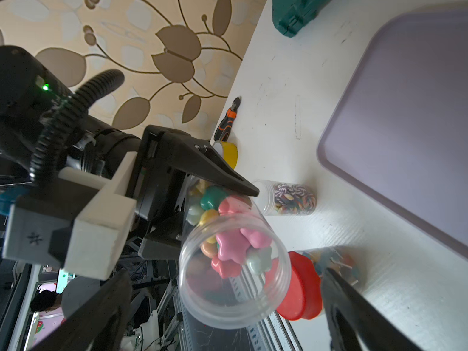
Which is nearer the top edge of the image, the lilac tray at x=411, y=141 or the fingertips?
The lilac tray at x=411, y=141 is closer to the top edge than the fingertips.
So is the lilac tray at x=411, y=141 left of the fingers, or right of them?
Should be right.
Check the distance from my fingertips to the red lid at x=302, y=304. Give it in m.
0.180 meters from the fingertips.
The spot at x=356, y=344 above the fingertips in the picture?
No.
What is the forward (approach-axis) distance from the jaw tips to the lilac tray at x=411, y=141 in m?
Something like 0.179 meters.
